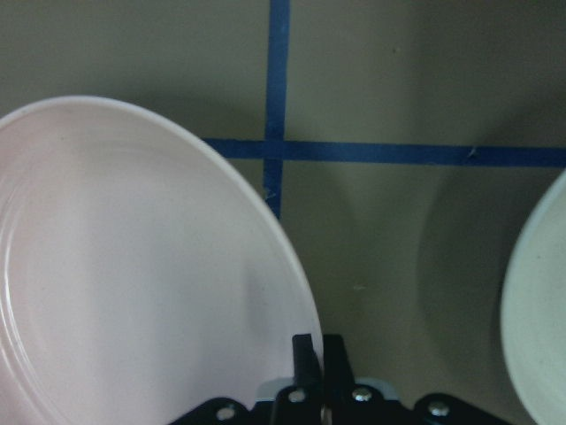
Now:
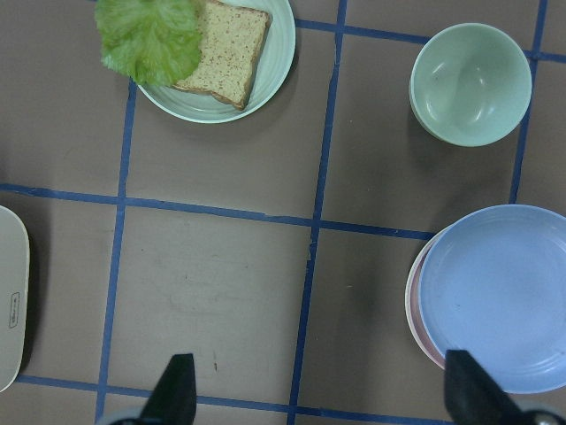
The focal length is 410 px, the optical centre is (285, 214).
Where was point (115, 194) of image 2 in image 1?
out of view
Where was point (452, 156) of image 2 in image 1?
out of view
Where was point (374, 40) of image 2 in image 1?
out of view
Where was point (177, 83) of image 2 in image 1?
out of view
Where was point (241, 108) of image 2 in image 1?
out of view
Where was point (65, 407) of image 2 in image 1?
out of view
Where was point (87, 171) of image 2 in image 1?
out of view
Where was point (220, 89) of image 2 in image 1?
out of view
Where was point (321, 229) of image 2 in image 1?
[284, 165]
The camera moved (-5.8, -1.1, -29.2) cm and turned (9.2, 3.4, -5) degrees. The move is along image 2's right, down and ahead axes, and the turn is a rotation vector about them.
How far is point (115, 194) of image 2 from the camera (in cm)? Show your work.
In image 1: out of view, so can't triangulate
Estimated depth ≈ 50.6 cm
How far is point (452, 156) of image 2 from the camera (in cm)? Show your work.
In image 1: out of view, so can't triangulate
Estimated depth ≈ 51.2 cm
